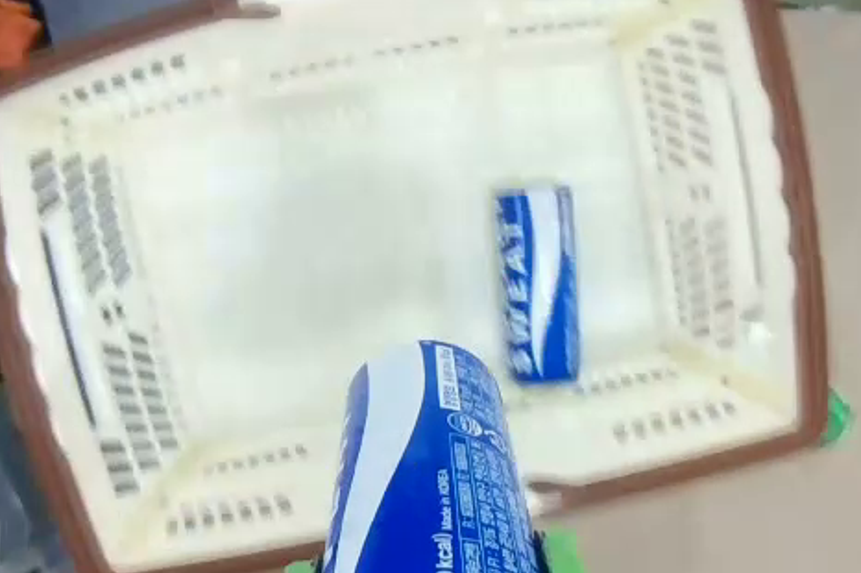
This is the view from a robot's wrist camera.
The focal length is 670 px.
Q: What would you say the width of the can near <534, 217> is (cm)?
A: 5 cm
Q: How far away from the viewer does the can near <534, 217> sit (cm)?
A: 45 cm
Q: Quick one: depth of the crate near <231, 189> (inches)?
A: 17 in
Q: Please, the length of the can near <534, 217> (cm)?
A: 14 cm
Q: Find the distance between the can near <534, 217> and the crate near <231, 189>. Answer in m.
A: 0.21 m
